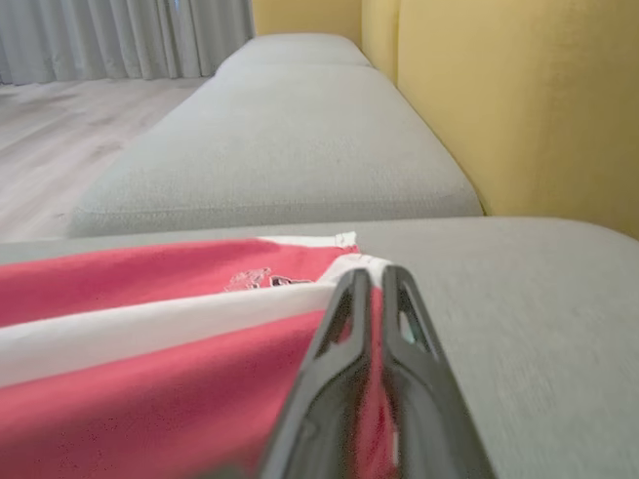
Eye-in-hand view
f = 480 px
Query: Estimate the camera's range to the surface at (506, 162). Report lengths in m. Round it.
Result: About 0.6 m
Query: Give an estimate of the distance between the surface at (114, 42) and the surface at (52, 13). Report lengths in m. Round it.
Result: About 0.4 m
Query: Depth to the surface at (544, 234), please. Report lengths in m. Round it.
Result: About 0.4 m
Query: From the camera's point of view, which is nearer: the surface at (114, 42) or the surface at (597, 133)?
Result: The surface at (597, 133)
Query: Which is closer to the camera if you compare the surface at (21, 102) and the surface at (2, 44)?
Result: The surface at (21, 102)
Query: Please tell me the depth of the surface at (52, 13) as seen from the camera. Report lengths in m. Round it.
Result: About 3.5 m
